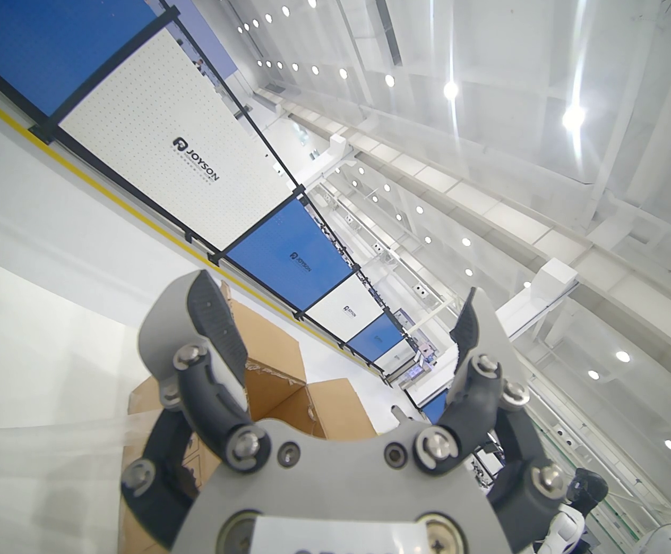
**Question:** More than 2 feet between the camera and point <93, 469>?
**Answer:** nope

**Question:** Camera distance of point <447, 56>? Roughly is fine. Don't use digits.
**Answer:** twenty-two feet

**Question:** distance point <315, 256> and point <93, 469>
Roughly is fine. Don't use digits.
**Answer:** ten feet

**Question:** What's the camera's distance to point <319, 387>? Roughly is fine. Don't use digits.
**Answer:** two feet

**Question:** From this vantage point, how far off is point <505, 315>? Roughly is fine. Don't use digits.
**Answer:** twenty-four feet

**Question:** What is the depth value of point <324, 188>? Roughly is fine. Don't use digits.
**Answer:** thirty-four feet

